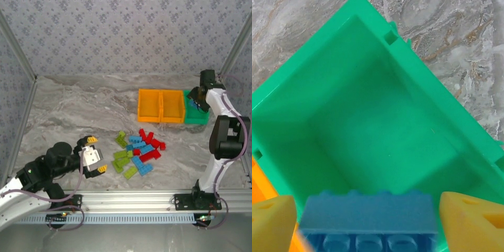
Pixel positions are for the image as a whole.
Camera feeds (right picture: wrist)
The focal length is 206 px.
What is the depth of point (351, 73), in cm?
18.1
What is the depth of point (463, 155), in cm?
16.3
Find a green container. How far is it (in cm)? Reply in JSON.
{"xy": [370, 120], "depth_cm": 19.5}
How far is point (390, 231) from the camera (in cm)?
8.1
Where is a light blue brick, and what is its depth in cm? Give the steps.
Pixel: (369, 213)
Opposite edges: (301, 221), (436, 221)
Apparent size = 436 − 301 = 135 px
Actual size ≈ 5.6 cm
Distance from the camera = focal length × actual size / apparent size = 206 × 5.6 / 135 = 8.5 cm
